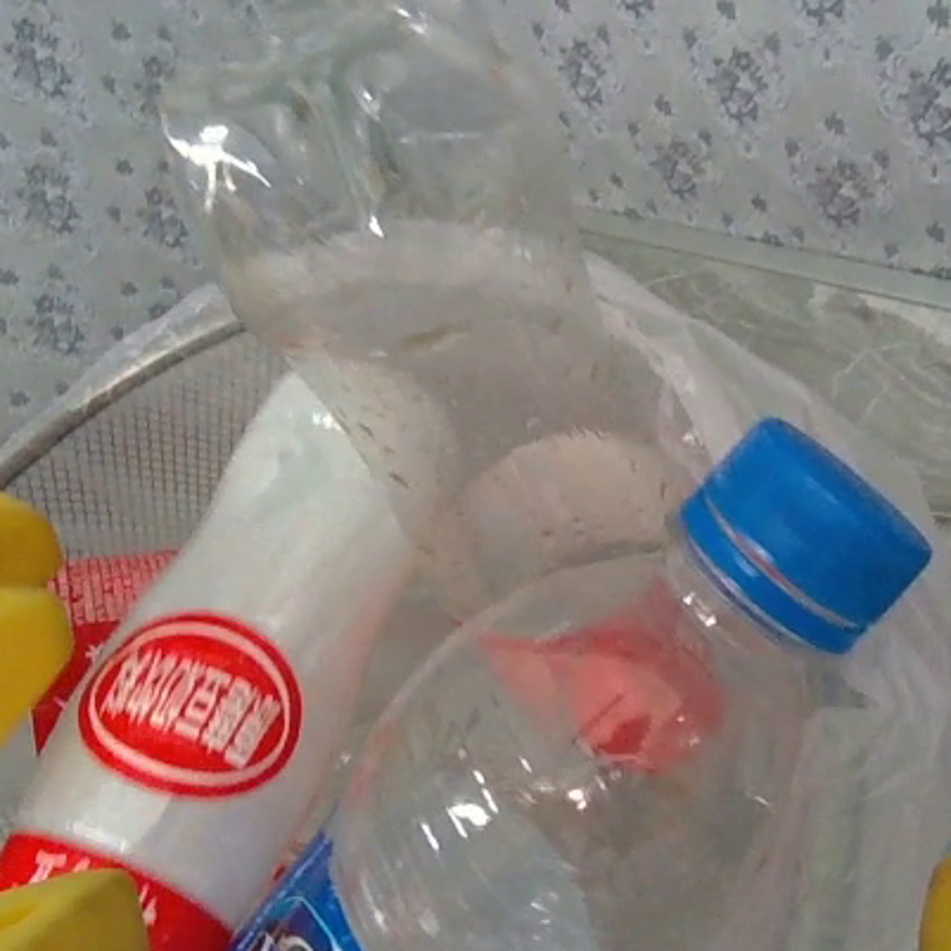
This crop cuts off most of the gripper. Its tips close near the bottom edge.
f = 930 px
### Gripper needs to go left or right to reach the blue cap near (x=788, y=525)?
Right

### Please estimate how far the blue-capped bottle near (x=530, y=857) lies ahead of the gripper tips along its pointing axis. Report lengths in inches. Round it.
1 inch

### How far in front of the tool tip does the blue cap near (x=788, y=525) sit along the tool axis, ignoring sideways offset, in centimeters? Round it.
4 centimeters

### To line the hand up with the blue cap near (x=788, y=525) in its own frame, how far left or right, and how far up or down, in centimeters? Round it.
3 centimeters right, 3 centimeters up

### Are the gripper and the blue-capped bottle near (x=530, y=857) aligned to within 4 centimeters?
Yes

